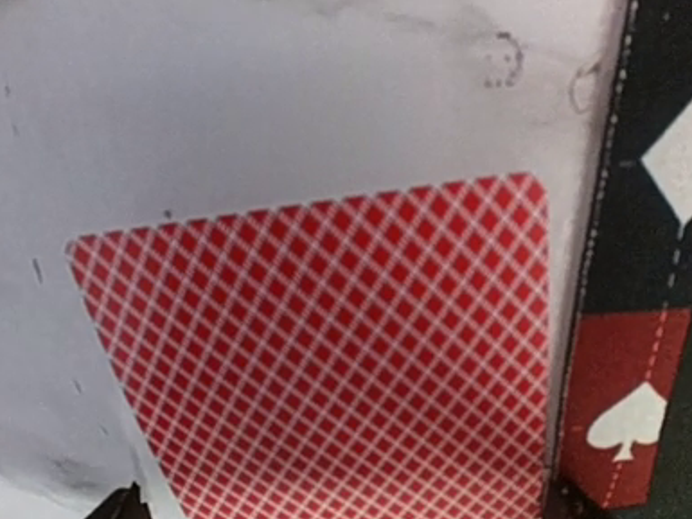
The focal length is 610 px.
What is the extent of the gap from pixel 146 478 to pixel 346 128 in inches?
2.78

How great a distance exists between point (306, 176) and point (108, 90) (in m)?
0.03

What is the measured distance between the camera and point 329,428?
0.294 ft

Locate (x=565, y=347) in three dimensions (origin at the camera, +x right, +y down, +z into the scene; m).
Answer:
(0.031, 0.013, 0.082)

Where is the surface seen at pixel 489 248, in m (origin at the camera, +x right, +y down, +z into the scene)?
(0.018, -0.001, 0.075)

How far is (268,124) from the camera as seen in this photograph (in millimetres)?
68

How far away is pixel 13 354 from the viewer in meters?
0.09

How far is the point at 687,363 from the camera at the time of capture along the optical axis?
0.08 meters

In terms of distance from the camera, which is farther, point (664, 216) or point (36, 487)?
point (36, 487)

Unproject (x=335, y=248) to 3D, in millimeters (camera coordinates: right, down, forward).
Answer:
(-1, -1, 75)

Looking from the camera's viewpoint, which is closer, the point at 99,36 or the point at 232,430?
the point at 99,36

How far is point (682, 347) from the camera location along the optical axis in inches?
3.09

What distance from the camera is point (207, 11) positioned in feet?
0.20

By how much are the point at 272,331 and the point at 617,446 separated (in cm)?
5.7

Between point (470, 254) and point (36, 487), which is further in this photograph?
point (36, 487)

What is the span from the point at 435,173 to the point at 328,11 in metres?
0.02

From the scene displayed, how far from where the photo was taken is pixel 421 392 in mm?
86

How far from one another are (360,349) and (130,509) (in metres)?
0.05

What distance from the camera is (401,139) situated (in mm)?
68

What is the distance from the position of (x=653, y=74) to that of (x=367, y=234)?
0.04 metres

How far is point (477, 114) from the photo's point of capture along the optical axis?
6.6 cm
